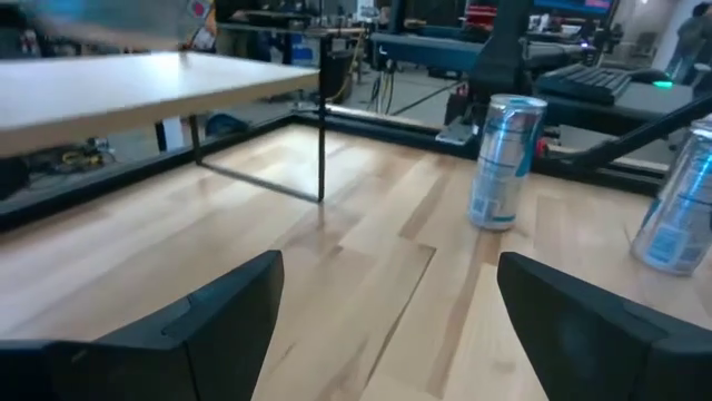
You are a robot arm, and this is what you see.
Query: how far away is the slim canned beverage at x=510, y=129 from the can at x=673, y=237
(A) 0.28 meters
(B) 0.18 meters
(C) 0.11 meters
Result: (B) 0.18 meters
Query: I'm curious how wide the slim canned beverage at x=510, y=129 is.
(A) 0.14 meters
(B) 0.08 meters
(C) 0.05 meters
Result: (C) 0.05 meters
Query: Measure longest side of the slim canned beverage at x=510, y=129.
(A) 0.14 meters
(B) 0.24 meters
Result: (A) 0.14 meters
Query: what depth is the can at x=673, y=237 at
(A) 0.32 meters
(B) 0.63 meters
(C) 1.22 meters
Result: (A) 0.32 meters
